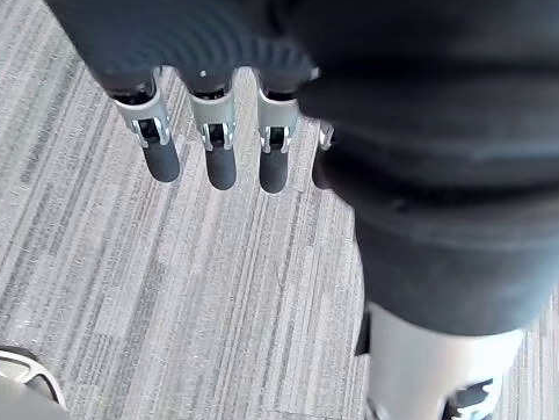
Query: Estimate the real-world distance between the surface at (78, 305) and the surface at (167, 386).
Result: approximately 19.8 centimetres
Query: How far is the surface at (42, 70) from the surface at (113, 311)?
Result: approximately 40.4 centimetres
Query: How far is the surface at (100, 371) away from the surface at (92, 386)?
Result: approximately 2.3 centimetres
Query: The surface at (13, 65) — depth?
Result: approximately 55.6 centimetres
Query: Distance of the surface at (78, 305) from the lens?
Result: approximately 51.9 centimetres
Query: At what distance from the camera does the surface at (92, 386) appear?
Result: approximately 50.2 centimetres
Query: What is the depth value of the surface at (100, 371)?
Result: approximately 51.3 centimetres
Query: Need depth of the surface at (113, 311) from the camera.
Result: approximately 54.4 centimetres
